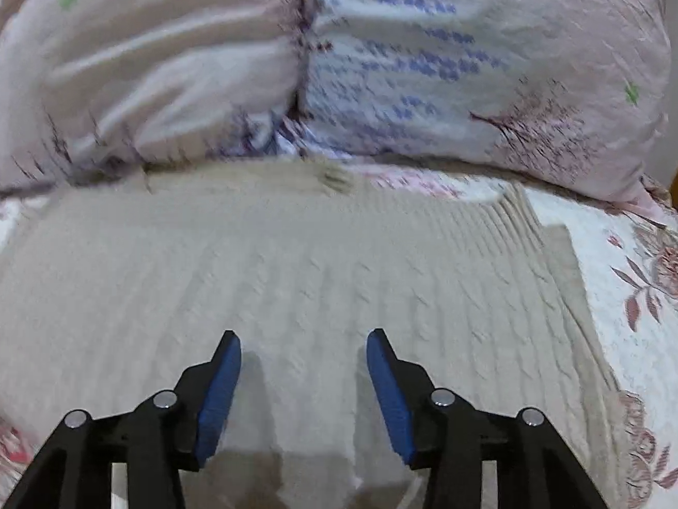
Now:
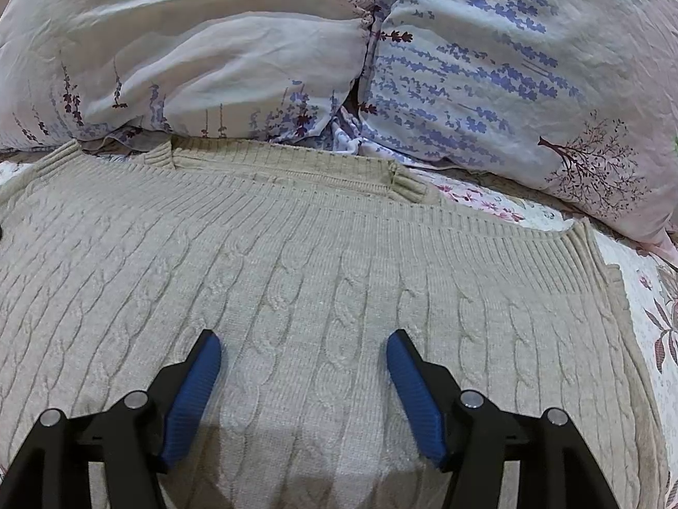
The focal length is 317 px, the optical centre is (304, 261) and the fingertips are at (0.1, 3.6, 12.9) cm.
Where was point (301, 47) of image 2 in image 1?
[237, 73]
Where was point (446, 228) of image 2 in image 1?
[380, 212]
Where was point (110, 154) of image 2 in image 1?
[97, 184]
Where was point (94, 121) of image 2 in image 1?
[82, 159]
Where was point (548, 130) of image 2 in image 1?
[477, 105]
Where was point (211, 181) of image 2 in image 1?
[181, 198]
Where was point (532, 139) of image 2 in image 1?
[462, 117]
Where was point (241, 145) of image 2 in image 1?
[200, 165]
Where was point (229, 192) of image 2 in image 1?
[197, 206]
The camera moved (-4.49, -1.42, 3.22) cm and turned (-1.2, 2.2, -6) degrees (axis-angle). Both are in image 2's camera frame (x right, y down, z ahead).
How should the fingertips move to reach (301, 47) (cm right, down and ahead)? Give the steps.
Match in image 1: (237, 73)
Lens distortion: too large to triangulate
Estimated depth ≈ 18.2 cm
Right of the camera ≈ -0.2 cm
Down from the camera ≈ -14.7 cm
From the fingertips = (right, down, depth) - fingertips = (-0.2, -14.7, 18.2) - (0.1, 3.6, 12.9) = (-0.3, -18.3, 5.3) cm
Between the fingers? no
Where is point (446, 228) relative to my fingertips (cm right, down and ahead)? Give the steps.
Match in image 1: (380, 212)
Lens distortion: too large to triangulate
Estimated depth ≈ 17.0 cm
Right of the camera ≈ 8.2 cm
Down from the camera ≈ -1.9 cm
From the fingertips = (right, down, depth) - fingertips = (8.2, -1.9, 17.0) - (0.1, 3.6, 12.9) = (8.1, -5.5, 4.1) cm
Between the fingers? no
